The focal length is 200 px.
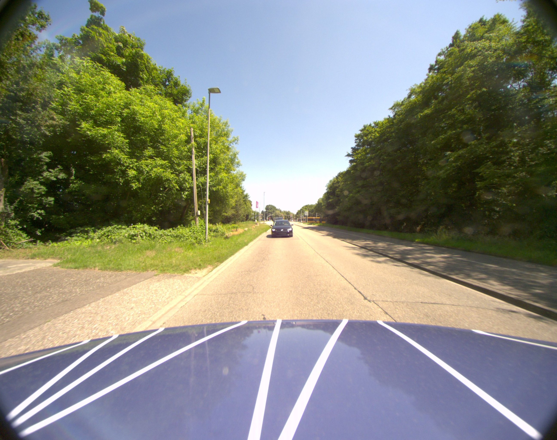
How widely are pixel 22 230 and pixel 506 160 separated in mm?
24371

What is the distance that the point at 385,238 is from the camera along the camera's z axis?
670 inches

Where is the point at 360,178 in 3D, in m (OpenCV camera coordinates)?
(12.15, -6.56, 29.23)

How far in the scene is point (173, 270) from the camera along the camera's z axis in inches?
229

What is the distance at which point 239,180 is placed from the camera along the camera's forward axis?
15.9 metres

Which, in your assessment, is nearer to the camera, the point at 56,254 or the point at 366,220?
the point at 56,254

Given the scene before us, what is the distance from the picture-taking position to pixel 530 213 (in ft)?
35.8

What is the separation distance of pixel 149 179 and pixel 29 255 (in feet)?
15.3

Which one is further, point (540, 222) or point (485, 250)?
point (540, 222)

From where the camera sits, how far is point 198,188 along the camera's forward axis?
40.7ft

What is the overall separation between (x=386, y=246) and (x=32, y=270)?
49.7 ft

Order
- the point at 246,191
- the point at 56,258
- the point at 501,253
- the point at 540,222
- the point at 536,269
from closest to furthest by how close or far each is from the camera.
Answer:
the point at 56,258 < the point at 536,269 < the point at 501,253 < the point at 540,222 < the point at 246,191

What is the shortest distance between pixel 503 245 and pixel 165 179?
16.5 meters

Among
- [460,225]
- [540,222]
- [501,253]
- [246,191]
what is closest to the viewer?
[501,253]

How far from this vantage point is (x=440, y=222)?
18.7 meters

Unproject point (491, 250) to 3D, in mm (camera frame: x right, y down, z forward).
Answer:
(9656, 1306, 8929)

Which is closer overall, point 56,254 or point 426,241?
point 56,254

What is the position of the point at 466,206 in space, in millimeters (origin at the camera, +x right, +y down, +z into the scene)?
(17419, -1433, 18226)

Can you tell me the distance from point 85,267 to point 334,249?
1029 centimetres

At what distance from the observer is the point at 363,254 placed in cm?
1003

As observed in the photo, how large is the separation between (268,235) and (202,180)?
9.38 meters

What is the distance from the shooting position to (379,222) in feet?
93.1

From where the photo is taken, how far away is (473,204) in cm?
1712
